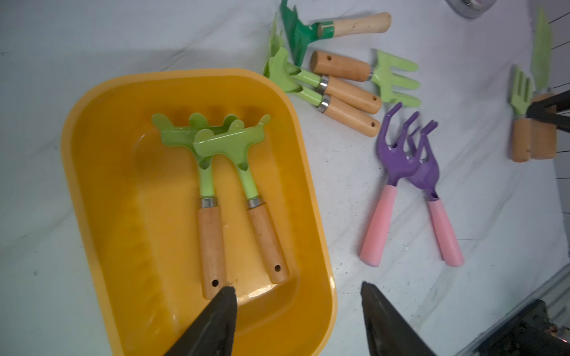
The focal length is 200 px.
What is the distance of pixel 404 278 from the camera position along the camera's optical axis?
0.941 ft

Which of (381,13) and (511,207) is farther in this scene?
(511,207)

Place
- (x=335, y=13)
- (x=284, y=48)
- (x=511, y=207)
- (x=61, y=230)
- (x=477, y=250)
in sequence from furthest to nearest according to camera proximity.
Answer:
(x=511, y=207)
(x=477, y=250)
(x=335, y=13)
(x=284, y=48)
(x=61, y=230)

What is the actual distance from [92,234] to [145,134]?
0.094m

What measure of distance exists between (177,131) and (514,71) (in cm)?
59.7

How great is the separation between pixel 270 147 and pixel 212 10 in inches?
5.83

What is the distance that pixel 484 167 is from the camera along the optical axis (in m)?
0.343

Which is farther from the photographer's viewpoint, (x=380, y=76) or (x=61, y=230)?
(x=380, y=76)

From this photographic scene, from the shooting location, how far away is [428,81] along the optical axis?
12.11 inches

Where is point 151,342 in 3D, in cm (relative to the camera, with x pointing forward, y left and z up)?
(16.6, 10.7, -12.4)

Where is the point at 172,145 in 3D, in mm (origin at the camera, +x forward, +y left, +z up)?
(187, 101, 28)

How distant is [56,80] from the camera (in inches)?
7.16

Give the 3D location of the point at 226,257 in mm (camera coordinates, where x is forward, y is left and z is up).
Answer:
(214, 61, -78)

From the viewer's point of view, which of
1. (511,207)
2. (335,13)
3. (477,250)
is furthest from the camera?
(511,207)

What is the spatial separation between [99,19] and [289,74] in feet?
0.592

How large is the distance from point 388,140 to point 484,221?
0.243 metres

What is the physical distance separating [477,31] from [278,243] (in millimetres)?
485

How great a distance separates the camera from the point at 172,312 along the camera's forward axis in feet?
0.646

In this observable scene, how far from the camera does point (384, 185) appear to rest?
280mm

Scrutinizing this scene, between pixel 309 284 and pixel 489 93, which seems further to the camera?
pixel 489 93

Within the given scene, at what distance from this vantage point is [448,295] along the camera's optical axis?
0.312 metres

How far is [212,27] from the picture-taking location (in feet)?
0.717

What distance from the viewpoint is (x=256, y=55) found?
23.2 centimetres
